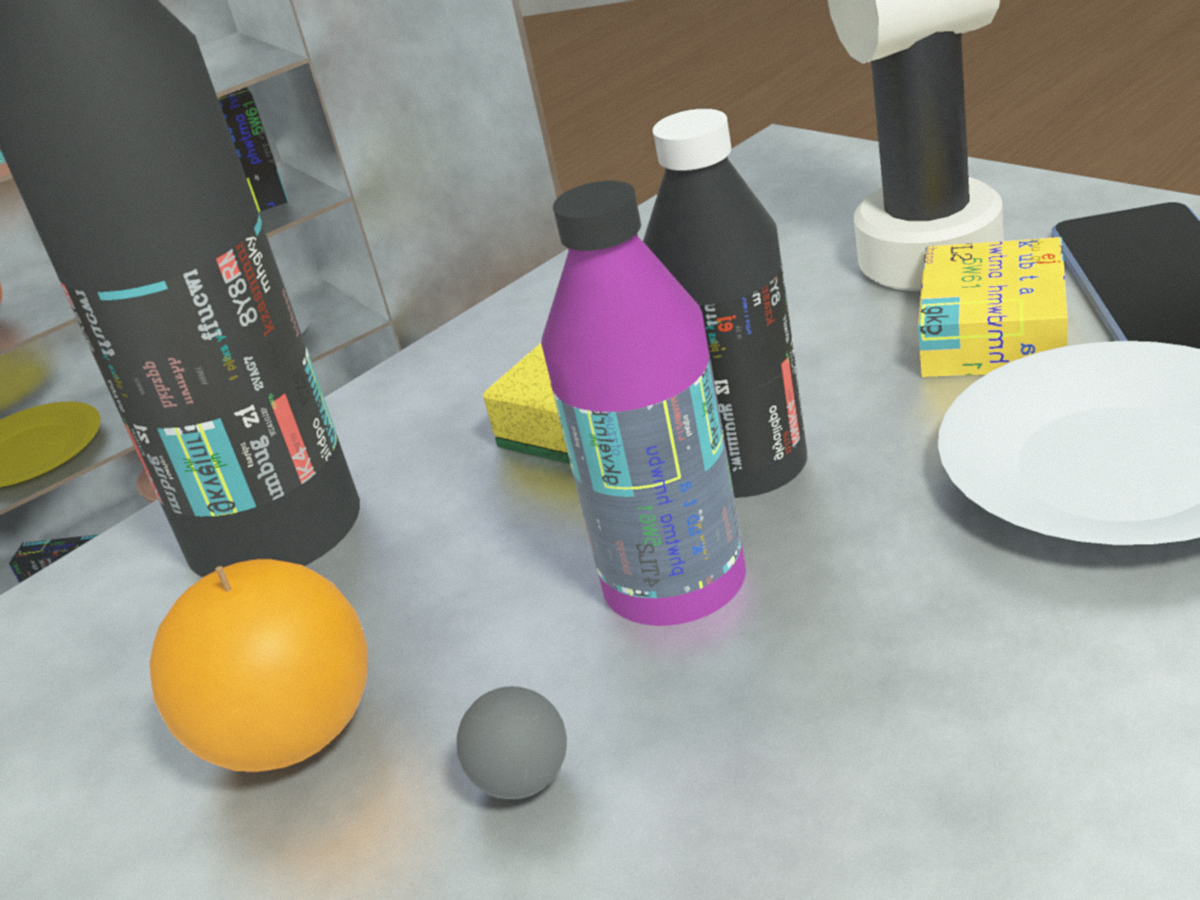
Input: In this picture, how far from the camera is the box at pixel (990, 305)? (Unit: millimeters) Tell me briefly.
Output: Estimated at 677 mm.
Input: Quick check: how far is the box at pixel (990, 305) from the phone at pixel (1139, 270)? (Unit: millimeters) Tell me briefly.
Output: About 100 mm, straight-line.
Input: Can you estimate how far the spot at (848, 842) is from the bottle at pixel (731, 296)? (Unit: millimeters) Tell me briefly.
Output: ~226 mm
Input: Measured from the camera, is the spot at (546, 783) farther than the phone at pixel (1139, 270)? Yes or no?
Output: no
